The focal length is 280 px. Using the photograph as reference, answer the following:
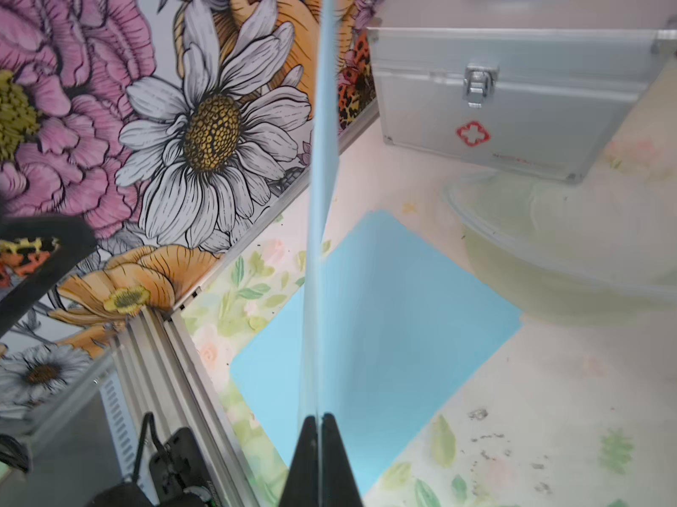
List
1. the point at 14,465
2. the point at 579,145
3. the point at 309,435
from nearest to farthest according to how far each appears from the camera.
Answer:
1. the point at 309,435
2. the point at 579,145
3. the point at 14,465

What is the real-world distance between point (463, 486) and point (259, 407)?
0.793ft

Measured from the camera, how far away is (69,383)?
0.45 m

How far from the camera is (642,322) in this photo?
0.30 m

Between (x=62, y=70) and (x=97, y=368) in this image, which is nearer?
(x=62, y=70)

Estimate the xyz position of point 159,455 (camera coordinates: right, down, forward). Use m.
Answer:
(-0.236, 0.247, 0.346)

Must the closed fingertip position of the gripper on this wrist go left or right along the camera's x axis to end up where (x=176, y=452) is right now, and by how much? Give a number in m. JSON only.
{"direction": "left", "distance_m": 0.205}

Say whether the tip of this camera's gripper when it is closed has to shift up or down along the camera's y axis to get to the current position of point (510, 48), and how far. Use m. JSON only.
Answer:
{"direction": "up", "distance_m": 0.225}

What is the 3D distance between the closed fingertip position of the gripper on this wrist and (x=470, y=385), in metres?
0.28

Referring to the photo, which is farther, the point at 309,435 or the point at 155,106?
the point at 155,106

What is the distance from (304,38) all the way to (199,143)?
207mm

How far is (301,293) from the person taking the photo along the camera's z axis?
40.6cm

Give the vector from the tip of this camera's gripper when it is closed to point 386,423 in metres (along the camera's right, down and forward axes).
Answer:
(0.059, 0.125, 0.226)

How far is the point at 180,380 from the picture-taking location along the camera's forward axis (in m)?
0.40

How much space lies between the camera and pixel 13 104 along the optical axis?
247 mm

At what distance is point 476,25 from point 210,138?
335 millimetres

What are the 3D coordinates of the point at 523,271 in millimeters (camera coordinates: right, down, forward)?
(212, 21, 347)

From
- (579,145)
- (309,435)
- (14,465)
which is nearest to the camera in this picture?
(309,435)

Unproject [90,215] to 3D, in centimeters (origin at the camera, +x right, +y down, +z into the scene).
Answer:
(-31.5, -4.5, 33.9)

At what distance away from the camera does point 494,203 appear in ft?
1.26

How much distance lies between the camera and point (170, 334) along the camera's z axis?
44.3 centimetres

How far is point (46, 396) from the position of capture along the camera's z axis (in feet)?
1.42

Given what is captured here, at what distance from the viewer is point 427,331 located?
0.34 m

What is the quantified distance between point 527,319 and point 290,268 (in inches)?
11.92

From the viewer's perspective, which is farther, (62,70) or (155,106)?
(155,106)

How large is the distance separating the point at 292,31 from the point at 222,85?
12.2cm

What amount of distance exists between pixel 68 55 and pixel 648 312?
0.61 metres
